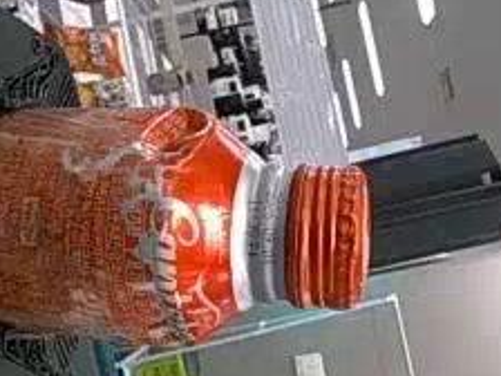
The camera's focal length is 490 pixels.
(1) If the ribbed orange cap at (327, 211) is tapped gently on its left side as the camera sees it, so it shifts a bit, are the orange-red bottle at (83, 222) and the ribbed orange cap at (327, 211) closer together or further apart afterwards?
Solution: Further apart
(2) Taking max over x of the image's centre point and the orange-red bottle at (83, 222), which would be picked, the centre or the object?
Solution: The centre
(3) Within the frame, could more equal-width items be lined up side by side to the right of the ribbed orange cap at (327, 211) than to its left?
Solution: No
